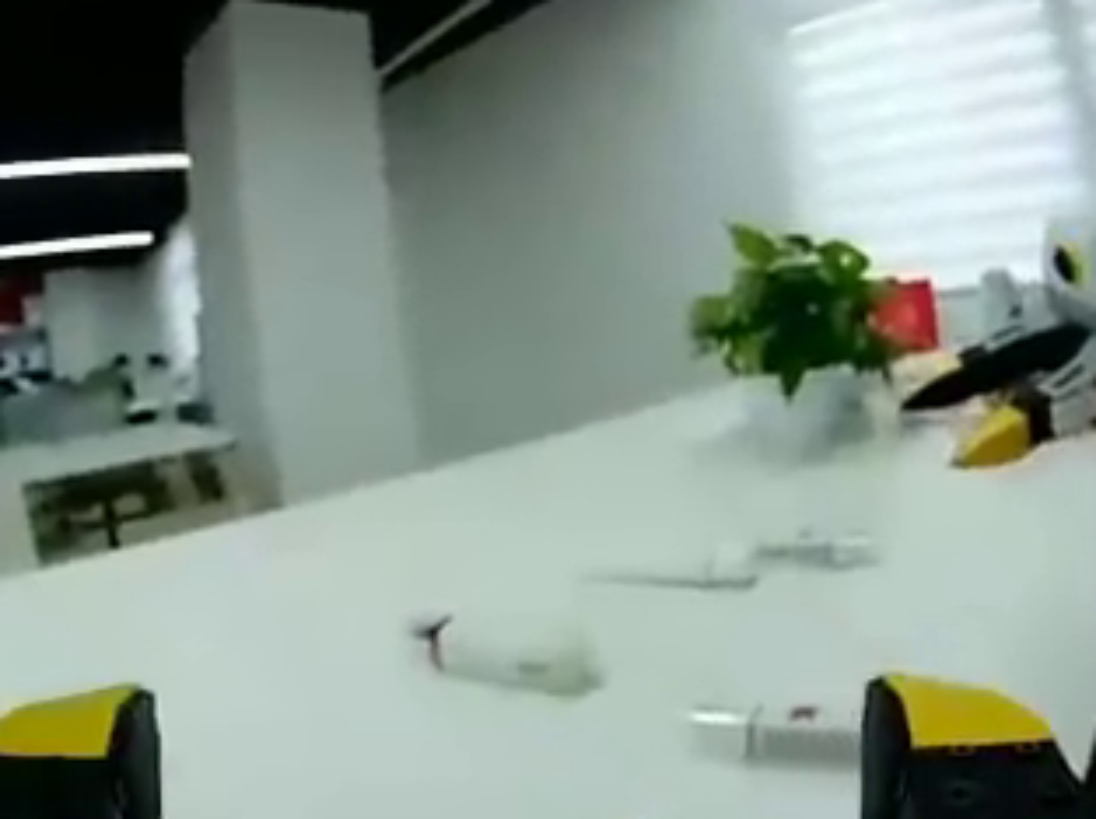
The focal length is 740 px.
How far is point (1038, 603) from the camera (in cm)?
44.7
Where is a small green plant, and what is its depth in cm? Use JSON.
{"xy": [793, 313], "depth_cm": 110.4}
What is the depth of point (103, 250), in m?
5.024
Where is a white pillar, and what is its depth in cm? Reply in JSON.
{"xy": [302, 362], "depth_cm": 279.7}
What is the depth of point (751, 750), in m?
0.377
